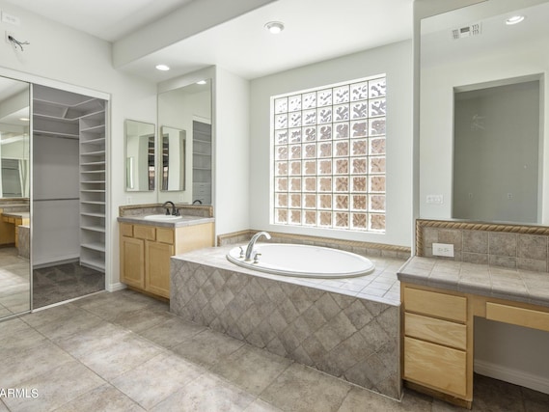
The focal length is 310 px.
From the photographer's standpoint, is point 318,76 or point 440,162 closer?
point 440,162

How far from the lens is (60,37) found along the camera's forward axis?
3.08m

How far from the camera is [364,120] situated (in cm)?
314

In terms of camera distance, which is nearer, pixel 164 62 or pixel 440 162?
pixel 440 162

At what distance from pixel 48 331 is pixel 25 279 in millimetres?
737

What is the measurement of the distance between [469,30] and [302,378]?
2.60m

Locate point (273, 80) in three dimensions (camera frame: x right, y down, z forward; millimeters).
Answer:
(-12, -1503, 3694)

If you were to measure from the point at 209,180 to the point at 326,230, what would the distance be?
4.72ft

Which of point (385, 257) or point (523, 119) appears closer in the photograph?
point (523, 119)

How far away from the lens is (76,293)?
3.52 metres

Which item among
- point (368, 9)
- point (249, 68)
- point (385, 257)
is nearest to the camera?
point (368, 9)

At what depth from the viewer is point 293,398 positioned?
1.81 m

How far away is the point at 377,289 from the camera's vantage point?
2.04 meters

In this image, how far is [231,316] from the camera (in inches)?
99.8

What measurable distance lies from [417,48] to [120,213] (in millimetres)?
3444

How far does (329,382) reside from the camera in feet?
6.40

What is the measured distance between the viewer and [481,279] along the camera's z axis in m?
1.72

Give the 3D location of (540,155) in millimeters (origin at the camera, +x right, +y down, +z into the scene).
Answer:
(1664, -314, 1913)

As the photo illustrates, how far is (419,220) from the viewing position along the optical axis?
7.41 feet

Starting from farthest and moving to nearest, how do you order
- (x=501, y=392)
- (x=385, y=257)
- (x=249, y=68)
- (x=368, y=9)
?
1. (x=249, y=68)
2. (x=385, y=257)
3. (x=368, y=9)
4. (x=501, y=392)

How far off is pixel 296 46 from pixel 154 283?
2.82 m

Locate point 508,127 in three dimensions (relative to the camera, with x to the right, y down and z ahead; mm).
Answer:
(1542, -514, 2015)

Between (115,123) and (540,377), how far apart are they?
14.3 ft
